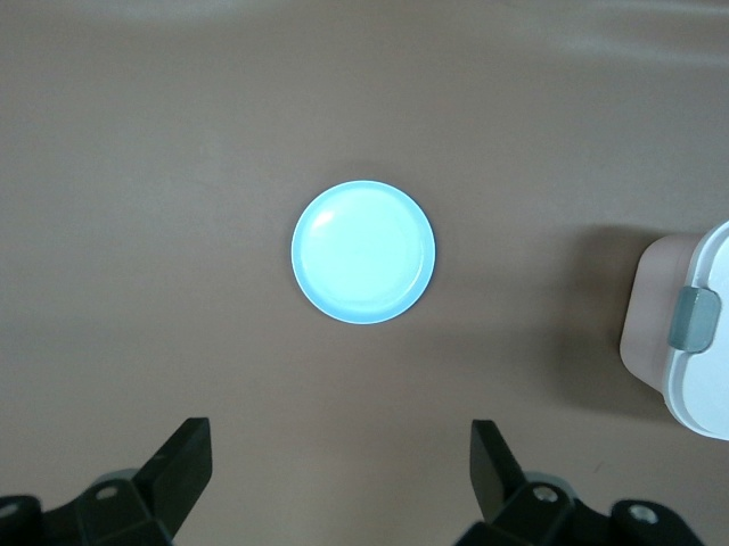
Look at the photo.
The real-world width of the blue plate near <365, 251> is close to 18.7 cm.
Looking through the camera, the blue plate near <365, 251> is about 58.5 cm away.
